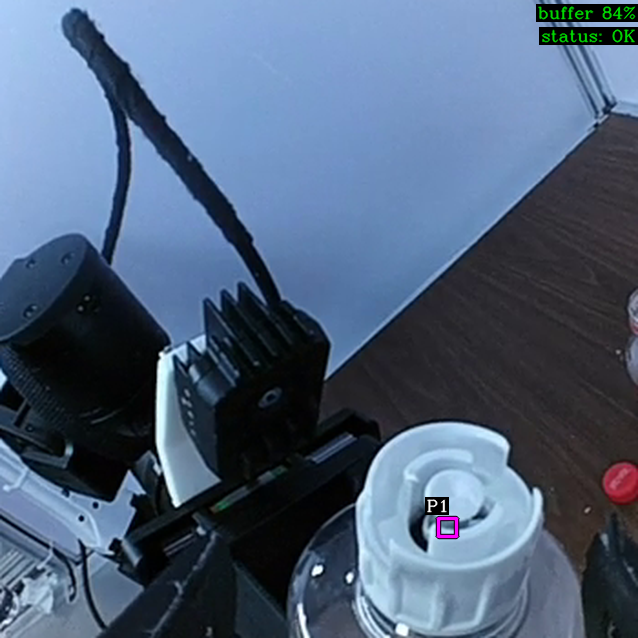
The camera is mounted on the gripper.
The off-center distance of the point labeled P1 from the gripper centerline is 6 millimetres right.
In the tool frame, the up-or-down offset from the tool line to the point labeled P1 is 7 millimetres up.
